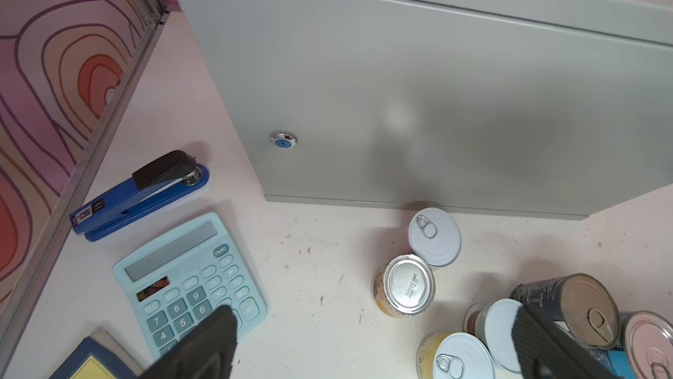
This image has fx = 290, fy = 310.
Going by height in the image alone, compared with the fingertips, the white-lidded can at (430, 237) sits higher.
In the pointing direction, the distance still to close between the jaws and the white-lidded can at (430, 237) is 23.8 centimetres.
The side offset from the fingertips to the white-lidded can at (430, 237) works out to 7.8 centimetres right.
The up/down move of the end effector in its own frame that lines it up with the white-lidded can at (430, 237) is 17.3 centimetres down.
